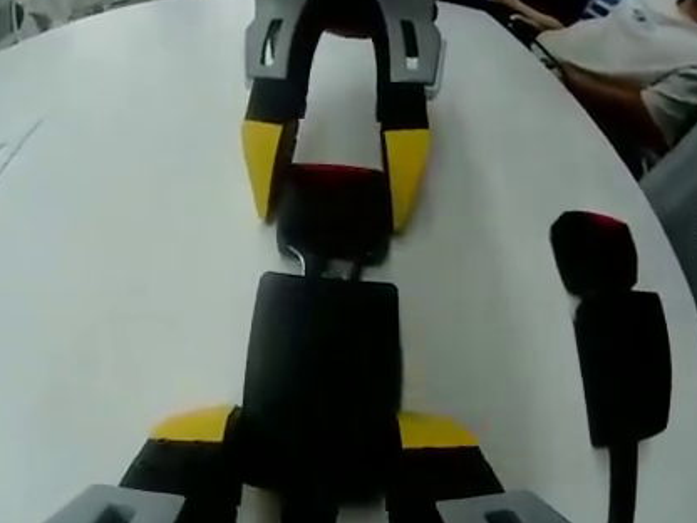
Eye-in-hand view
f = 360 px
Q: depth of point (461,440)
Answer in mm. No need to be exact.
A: 87 millimetres
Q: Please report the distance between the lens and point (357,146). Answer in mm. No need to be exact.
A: 218 millimetres
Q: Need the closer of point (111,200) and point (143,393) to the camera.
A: point (143,393)
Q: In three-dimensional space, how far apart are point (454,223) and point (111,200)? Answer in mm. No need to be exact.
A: 201 millimetres
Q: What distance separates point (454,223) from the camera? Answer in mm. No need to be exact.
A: 189 millimetres
